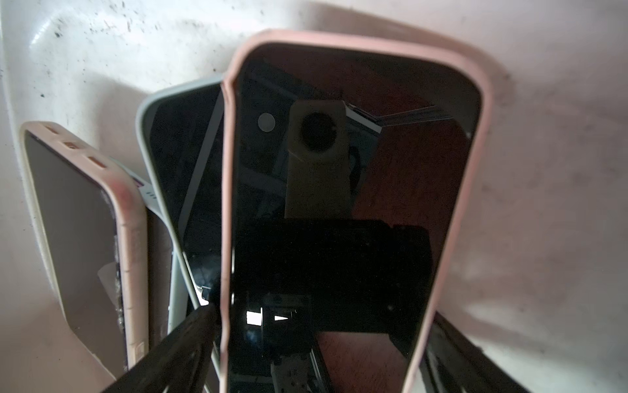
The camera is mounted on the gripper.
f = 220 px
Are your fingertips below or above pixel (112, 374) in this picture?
above
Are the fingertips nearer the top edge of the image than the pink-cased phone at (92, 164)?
no
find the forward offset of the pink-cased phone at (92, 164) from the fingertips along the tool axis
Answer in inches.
1.1
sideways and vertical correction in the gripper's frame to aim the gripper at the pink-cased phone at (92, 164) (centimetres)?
9.5 left and 5.6 up
